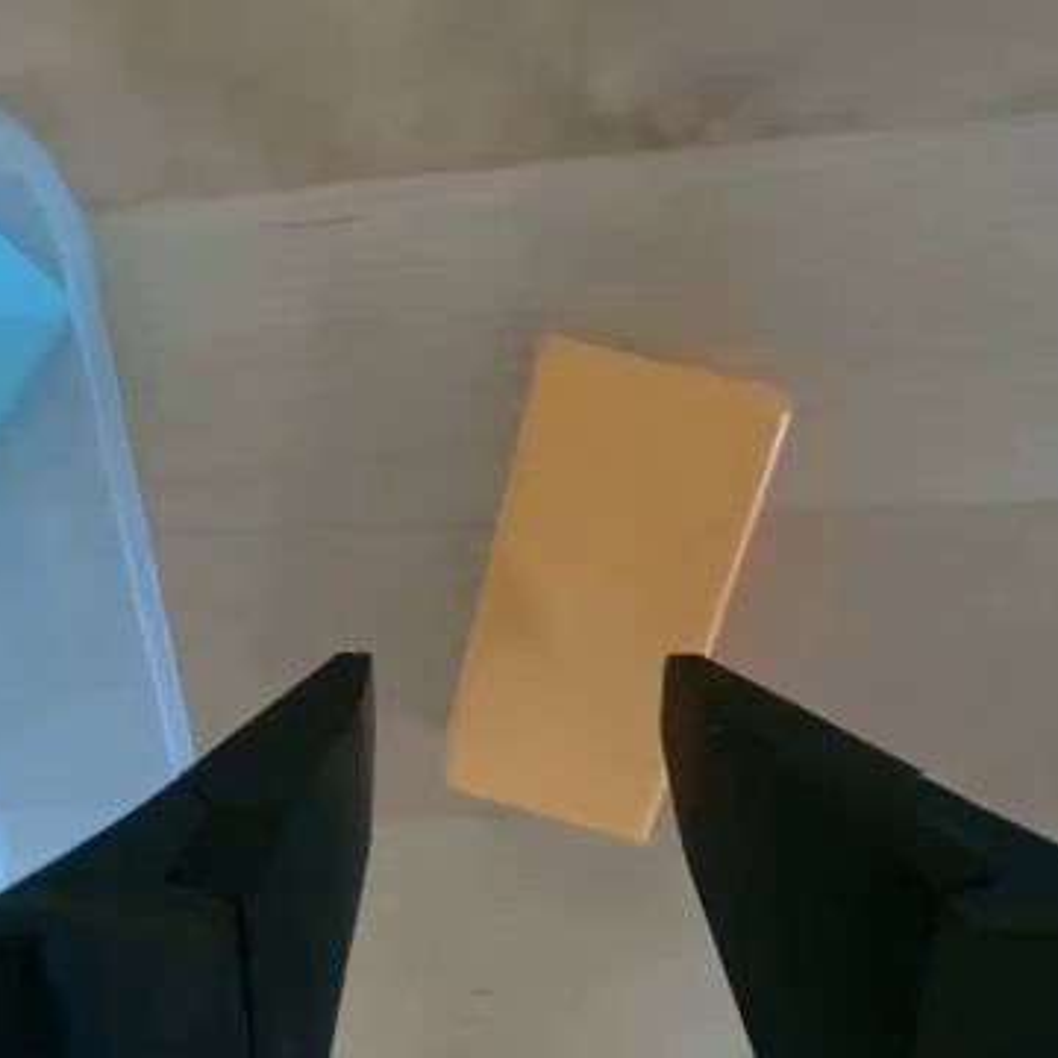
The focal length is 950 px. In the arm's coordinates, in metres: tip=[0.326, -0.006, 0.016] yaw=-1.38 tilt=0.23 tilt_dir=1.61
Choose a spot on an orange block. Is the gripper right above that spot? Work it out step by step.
Orange block: pixel (618, 583)
Spot straight below the gripper: (549, 630)
Gap right in the image ≈ 0.008 m
Gap up in the image ≈ 0.007 m
Image right, in the arm's axes = (cos(yaw), sin(yaw)) = (cos(-1.38), sin(-1.38)) = (0.190, -0.982)
Image up, in the arm's axes = (-sin(yaw), cos(yaw)) = (0.982, 0.190)
Move = gap right × image right + gap up × image up = 0.008 × (0.190, -0.982) + 0.007 × (0.982, 0.190) = (0.008, -0.007) m
Target = tip + move = (0.326, -0.006) + (0.008, -0.007) = (0.334, -0.013) m
Distance to move = √(0.008² + (-0.007)²) = 0.011 m
Lined up (within 0.02 m)? 0.011 < 0.02, so yes
